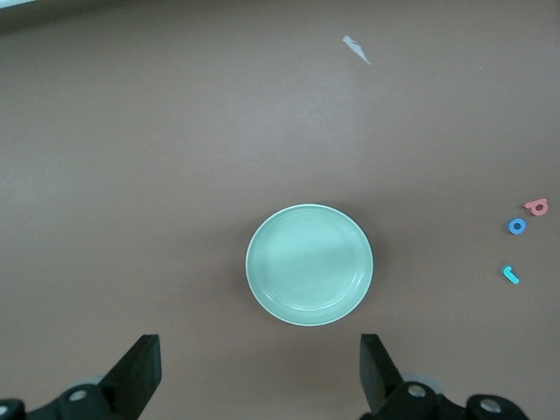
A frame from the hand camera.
Input: The point at [468, 77] is how far from the camera?
Output: 49.7 centimeters.
Input: The point at [501, 343] to the green plate at [309, 264], how far?
Output: 34.7 centimeters.
Input: The green plate at [309, 264] is how far from the camera?
Output: 54.8 centimeters.
Input: What distance is the point at [376, 204] from the camera at?
Output: 53.2 centimeters.
Input: If you measured straight from the point at [376, 204] to the point at [374, 65] with a ruler, what would you get?
Output: 20.9 centimeters.
Input: Estimate, in the real 3D scene, the distance from the point at [468, 77] to the point at [504, 354].
Output: 45.2 centimeters.
